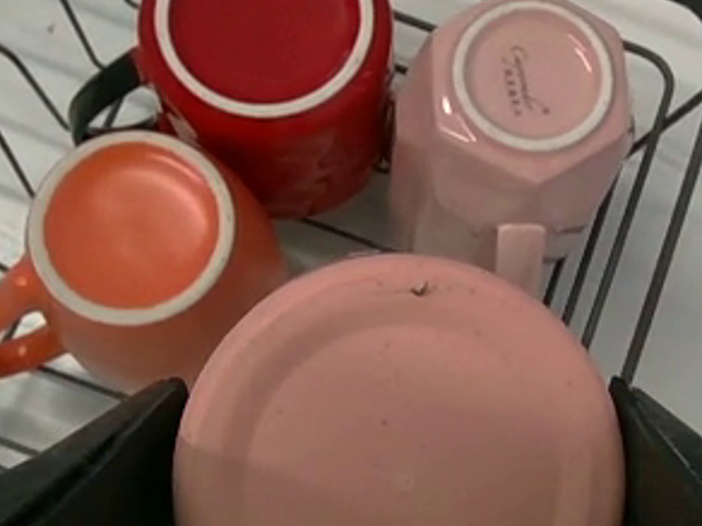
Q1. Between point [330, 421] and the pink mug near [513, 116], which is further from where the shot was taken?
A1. the pink mug near [513, 116]

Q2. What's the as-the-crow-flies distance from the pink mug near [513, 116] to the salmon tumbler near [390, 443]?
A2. 170 mm

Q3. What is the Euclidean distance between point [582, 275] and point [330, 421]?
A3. 291 mm

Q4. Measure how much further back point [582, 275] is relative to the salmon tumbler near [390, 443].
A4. 273 mm

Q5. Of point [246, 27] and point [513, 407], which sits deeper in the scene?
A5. point [246, 27]

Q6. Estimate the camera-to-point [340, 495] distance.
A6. 123 mm

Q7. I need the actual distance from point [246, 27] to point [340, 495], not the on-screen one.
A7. 215 mm

